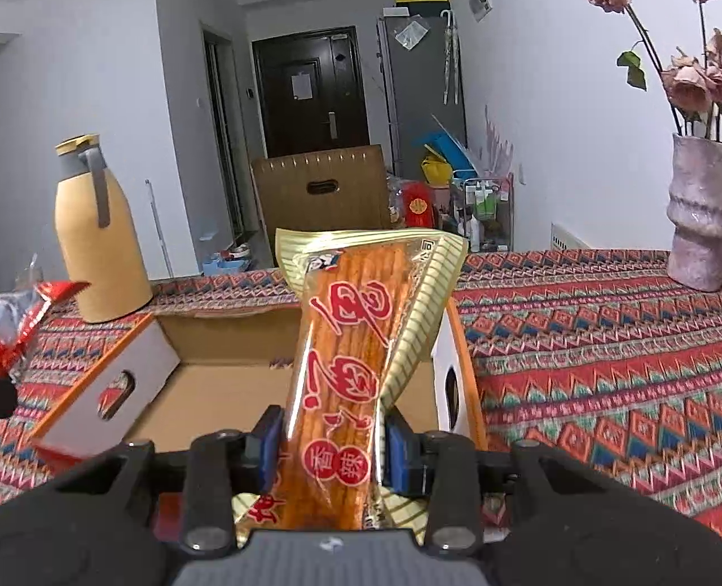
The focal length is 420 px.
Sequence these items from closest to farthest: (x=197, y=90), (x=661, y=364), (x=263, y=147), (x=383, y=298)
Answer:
(x=383, y=298) < (x=661, y=364) < (x=197, y=90) < (x=263, y=147)

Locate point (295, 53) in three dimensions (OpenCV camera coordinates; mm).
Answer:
(-701, -2767, 4232)

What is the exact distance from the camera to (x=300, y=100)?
4475 mm

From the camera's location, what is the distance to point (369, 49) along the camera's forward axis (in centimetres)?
420.4

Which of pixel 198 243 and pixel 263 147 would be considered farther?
pixel 263 147

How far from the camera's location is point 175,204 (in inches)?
106.15

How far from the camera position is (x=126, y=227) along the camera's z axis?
2.009 ft

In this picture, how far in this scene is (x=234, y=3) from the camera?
143.12 inches

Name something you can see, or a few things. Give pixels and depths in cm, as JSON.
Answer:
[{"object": "box", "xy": [218, 394], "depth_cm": 40.7}]

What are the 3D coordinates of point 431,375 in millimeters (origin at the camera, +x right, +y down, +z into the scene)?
(70, 81, 406)

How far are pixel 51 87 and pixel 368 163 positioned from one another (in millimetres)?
2825

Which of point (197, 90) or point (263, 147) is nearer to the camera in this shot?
point (197, 90)

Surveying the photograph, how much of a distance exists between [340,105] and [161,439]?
4.759 meters

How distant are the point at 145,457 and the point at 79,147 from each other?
664 millimetres

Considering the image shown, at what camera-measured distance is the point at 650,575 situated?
0.038m

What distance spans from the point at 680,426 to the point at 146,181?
308.1 cm

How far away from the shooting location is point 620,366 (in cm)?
37.9

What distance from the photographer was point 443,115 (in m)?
2.850
